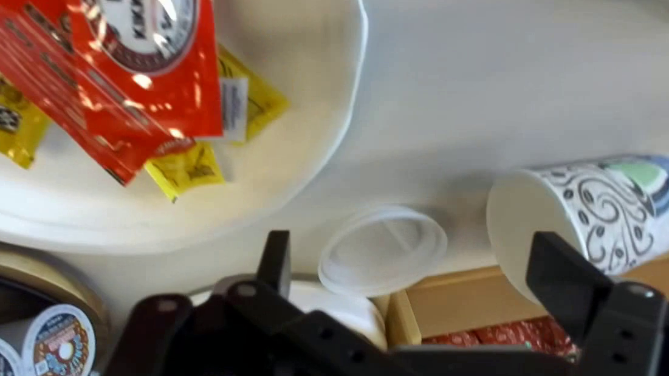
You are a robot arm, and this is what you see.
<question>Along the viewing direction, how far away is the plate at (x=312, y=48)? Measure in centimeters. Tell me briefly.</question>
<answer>Roughly 19.5 cm from the viewpoint.</answer>
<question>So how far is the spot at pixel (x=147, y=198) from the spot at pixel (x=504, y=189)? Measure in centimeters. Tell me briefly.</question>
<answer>About 22.1 cm.</answer>
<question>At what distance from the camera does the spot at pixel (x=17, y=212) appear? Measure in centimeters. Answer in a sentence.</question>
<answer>The spot at pixel (x=17, y=212) sits about 21.5 cm away.</answer>
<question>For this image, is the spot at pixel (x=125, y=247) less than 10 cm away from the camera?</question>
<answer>no</answer>
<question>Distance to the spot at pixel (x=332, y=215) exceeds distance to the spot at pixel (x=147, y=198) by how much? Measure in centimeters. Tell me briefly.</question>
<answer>Just about 5.5 cm.</answer>
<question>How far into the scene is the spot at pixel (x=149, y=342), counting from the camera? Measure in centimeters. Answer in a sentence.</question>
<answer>That's 9.2 cm.</answer>
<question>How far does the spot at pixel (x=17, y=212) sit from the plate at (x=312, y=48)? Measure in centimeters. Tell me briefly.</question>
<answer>Looks like 16.5 cm.</answer>
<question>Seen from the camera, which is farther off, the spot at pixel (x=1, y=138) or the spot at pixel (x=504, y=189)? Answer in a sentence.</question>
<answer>The spot at pixel (x=504, y=189) is further.</answer>
